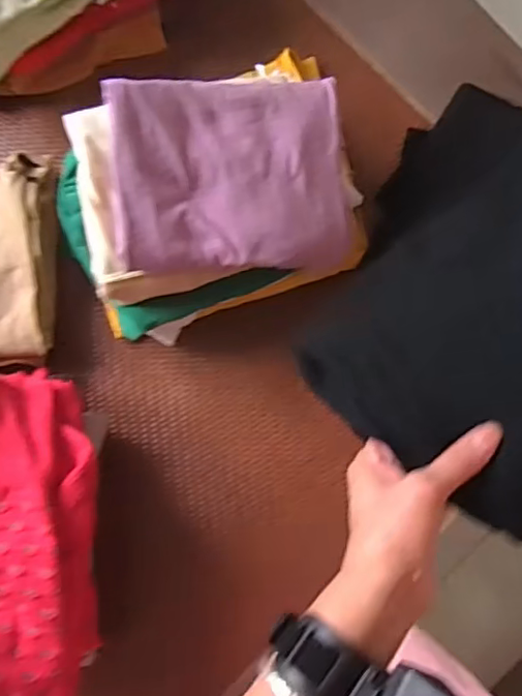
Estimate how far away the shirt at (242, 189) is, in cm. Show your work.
Edge pixels: (111, 178), (346, 178)
Physical span: about 20.7 cm
Span in pixels = 346 - 111 = 235 px
Focal length: about 610 px
Distance = focal length * physical span / span in pixels = 610 * 20.7 / 235 = 53.7 cm
